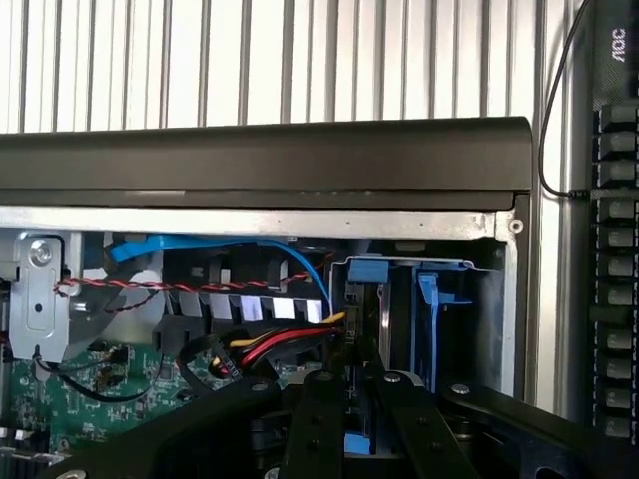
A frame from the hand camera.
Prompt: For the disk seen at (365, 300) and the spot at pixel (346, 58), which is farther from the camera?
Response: the spot at pixel (346, 58)

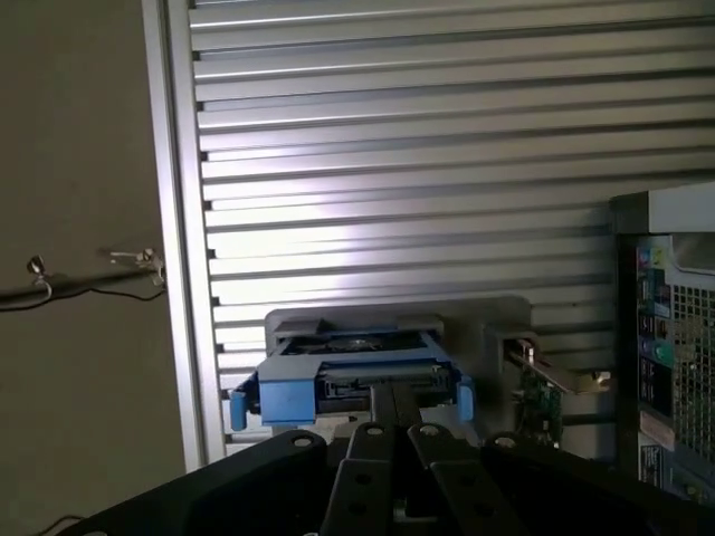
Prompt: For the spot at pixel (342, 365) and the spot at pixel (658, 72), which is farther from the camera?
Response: the spot at pixel (658, 72)

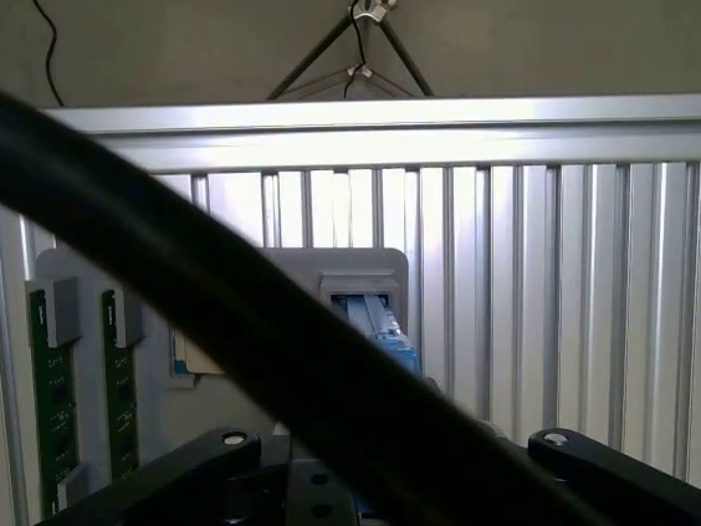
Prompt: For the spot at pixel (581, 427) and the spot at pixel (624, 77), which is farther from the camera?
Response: the spot at pixel (624, 77)

